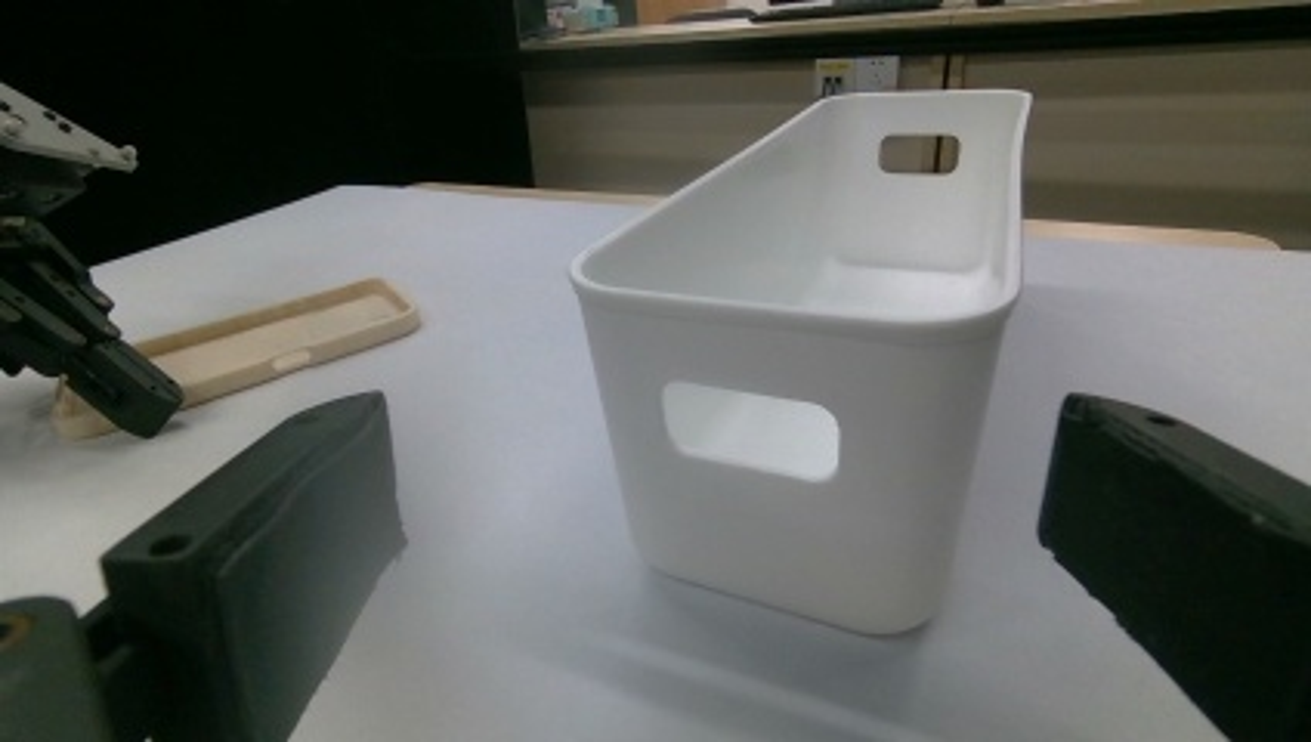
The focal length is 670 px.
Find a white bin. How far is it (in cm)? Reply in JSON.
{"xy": [854, 350], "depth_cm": 12.8}
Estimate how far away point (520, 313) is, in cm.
38.2
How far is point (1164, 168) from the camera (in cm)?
125.3
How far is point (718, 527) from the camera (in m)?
0.174
